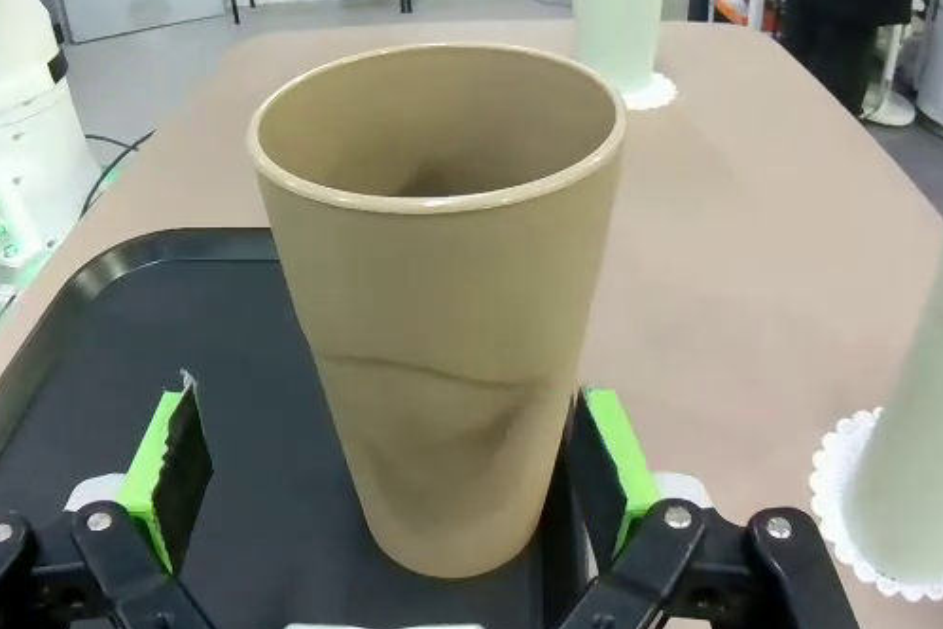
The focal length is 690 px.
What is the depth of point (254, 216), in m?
0.424
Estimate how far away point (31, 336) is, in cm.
32.3
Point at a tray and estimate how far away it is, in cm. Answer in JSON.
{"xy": [72, 396], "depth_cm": 30.1}
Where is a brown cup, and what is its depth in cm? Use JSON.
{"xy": [434, 292], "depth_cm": 13.0}
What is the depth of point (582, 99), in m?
0.164
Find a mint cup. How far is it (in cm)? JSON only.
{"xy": [932, 446], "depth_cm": 15.5}
